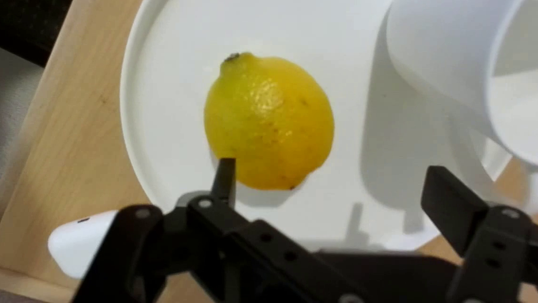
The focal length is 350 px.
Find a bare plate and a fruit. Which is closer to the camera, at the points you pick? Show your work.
Bare plate: pixel (166, 56), depth ≈ 21.7 cm
Fruit: pixel (269, 122), depth ≈ 16.9 cm
Comparison: 16.9 < 21.7
Closer: fruit
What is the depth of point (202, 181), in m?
0.252
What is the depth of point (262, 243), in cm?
8.9
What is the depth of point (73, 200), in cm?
25.1
